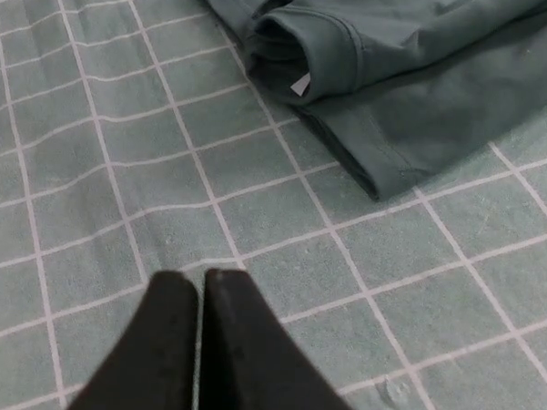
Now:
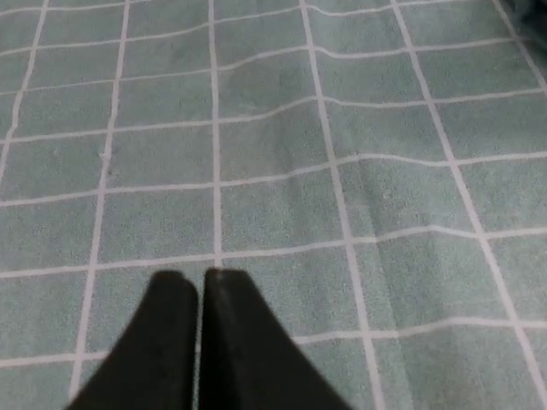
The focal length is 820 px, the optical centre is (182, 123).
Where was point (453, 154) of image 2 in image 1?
[213, 194]
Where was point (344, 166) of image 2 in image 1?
[134, 221]
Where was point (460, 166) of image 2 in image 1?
[219, 203]
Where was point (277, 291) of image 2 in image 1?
[97, 337]
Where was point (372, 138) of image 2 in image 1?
[152, 192]
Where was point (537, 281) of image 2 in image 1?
[278, 287]
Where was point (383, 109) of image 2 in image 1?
[158, 164]
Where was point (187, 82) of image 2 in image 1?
out of view
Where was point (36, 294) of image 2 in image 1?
out of view
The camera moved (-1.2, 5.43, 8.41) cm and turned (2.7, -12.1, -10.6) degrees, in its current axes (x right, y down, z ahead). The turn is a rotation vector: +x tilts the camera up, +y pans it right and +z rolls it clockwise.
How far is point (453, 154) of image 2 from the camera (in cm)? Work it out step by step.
In image 1: (213, 194)
Lens distortion: small
With the camera's turn undone = (213, 194) rotated by (-2.7, 12.1, 10.6) degrees = (372, 257)
Disparity in y = 257 - 154 = 103 px
Pixels from centre = 257 - 123 = 134 px
Depth = (focal length * move down - pixels from centre * move ahead) / disparity = (820 * 5.43 - 134 * 8.41) / 103 = (4452.6 - 1126.94) / 103 = 3325.66 / 103 = 32.3 cm
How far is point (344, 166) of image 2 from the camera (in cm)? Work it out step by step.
In image 1: (134, 221)
Lens distortion: small
With the camera's turn undone = (134, 221) rotated by (-2.7, 12.1, 10.6) degrees = (286, 267)
Disparity in y = 267 - 166 = 101 px
Pixels from centre = 267 - 123 = 144 px
Depth = (focal length * move down - pixels from centre * move ahead) / disparity = (820 * 5.43 - 144 * 8.41) / 101 = (4452.6 - 1211.04) / 101 = 3241.56 / 101 = 32.1 cm
